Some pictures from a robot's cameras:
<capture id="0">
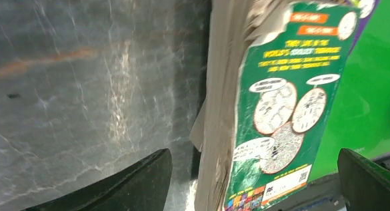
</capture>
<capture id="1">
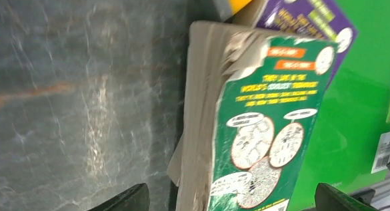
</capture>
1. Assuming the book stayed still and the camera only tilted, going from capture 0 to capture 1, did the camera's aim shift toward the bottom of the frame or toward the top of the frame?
toward the top of the frame
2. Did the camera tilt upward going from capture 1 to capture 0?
no
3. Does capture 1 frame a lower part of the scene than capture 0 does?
no
